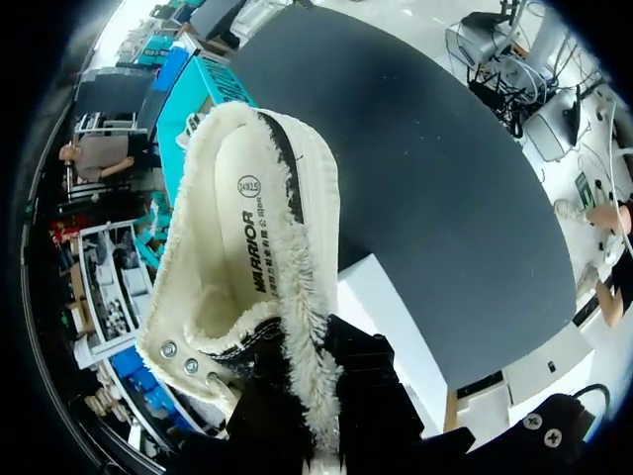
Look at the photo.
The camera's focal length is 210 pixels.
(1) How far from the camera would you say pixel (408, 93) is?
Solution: 28.5 centimeters
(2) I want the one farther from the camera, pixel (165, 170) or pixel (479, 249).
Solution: pixel (165, 170)
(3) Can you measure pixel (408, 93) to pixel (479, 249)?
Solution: 30.5 centimeters
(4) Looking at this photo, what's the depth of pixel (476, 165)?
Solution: 26.2 centimeters
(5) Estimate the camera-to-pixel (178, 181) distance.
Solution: 46.3 centimeters
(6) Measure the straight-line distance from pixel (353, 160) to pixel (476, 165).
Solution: 22.5 centimeters
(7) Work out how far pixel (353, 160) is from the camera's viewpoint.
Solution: 36.3 centimeters
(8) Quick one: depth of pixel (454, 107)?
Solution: 25.4 centimeters
